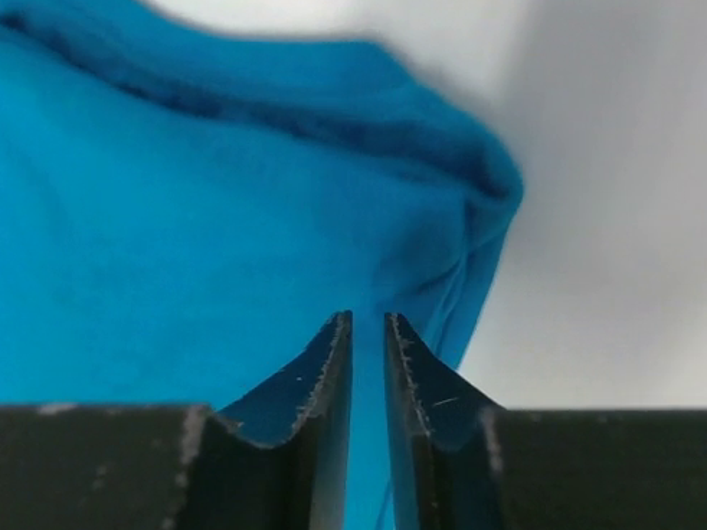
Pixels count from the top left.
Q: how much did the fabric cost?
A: i can't tell its price from a photo.
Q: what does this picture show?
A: it's a close-up of a blue cloth on a pale surface, with the dark fingers of a gripper at the bottom.
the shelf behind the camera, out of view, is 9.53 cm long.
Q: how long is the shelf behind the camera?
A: 9.53 cm
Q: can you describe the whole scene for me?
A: a piece of bright blue fabric with a folded edge lies on a plain whitish surface. two dark gripper fingers poke in from the bottom of the view, in front of the fabric. the picture is a bit blurry, and there's a soft shadow on the surface to the right.
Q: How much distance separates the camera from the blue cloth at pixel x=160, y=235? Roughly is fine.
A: 196 millimeters
